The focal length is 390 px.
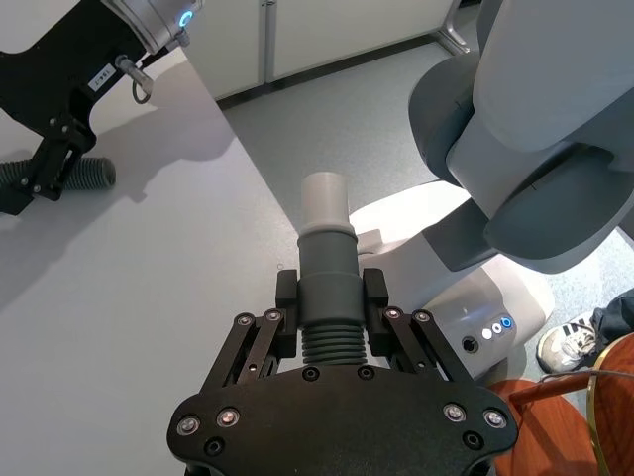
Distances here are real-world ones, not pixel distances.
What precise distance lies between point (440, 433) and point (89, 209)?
0.953ft

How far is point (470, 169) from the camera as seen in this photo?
0.545 m

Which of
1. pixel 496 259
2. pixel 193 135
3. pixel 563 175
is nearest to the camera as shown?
pixel 193 135

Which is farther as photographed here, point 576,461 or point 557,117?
point 576,461

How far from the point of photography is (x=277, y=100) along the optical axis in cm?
171.8

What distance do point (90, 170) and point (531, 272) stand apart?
42.42 inches

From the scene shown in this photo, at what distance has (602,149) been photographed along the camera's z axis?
0.404 metres

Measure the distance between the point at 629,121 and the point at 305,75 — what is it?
5.422 feet

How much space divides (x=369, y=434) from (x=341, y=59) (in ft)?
6.517

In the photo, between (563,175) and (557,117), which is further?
(563,175)

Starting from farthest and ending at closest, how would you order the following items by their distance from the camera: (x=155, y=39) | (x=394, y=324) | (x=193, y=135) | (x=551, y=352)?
(x=551, y=352) → (x=193, y=135) → (x=155, y=39) → (x=394, y=324)

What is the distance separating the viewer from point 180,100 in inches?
14.76

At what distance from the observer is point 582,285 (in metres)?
1.507

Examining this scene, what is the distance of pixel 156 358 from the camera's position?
235mm

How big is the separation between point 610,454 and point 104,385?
0.794 meters

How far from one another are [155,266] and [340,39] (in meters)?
1.727

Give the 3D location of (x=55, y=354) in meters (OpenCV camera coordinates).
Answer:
(-0.152, 0.067, 0.225)

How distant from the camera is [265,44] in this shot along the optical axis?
1.512 metres

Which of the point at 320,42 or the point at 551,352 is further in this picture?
the point at 320,42

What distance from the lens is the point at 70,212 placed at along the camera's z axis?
0.288 meters

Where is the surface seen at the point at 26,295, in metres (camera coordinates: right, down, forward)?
(-0.183, 0.035, 0.243)

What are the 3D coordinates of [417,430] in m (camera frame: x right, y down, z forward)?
(0.026, 0.048, 0.097)

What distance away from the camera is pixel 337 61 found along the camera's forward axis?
6.276 ft
